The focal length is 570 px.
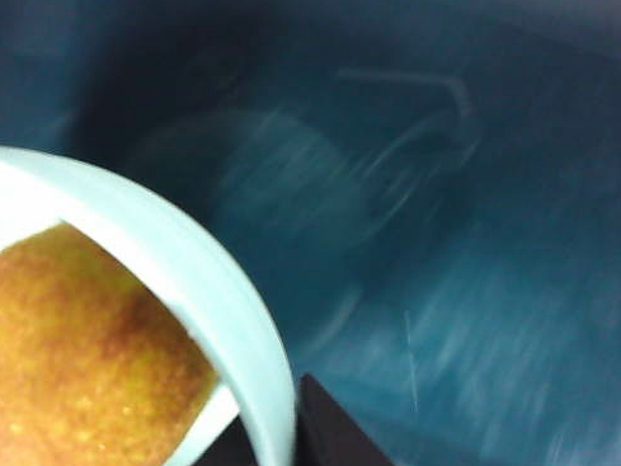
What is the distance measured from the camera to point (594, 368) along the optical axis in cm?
16.9

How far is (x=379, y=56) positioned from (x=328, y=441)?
112 millimetres

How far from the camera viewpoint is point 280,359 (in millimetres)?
111

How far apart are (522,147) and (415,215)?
34mm

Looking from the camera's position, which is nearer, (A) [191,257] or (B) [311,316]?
(A) [191,257]

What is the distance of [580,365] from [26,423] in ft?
0.485

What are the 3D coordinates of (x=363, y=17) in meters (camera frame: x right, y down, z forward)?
(0.015, -0.060, 0.163)

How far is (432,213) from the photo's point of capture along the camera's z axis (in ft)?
0.554

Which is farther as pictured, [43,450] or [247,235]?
[247,235]

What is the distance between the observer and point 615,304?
0.543ft

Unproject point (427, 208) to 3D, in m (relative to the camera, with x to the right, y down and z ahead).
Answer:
(0.034, -0.007, 0.169)

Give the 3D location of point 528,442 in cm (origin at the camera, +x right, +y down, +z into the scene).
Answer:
(6.7, 6.4, 17.6)

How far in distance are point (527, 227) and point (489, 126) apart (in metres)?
0.031

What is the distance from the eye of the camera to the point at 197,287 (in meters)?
0.090

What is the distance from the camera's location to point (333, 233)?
17.4cm

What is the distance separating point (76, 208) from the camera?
82 millimetres

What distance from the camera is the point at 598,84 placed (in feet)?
0.515

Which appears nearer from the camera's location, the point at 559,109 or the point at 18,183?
the point at 18,183

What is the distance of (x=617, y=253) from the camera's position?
0.163 meters

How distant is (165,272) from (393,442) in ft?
0.416

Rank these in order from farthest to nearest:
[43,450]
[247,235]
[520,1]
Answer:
1. [247,235]
2. [520,1]
3. [43,450]

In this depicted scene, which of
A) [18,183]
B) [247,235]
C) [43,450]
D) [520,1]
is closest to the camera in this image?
[18,183]

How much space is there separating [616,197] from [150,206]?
0.412 ft
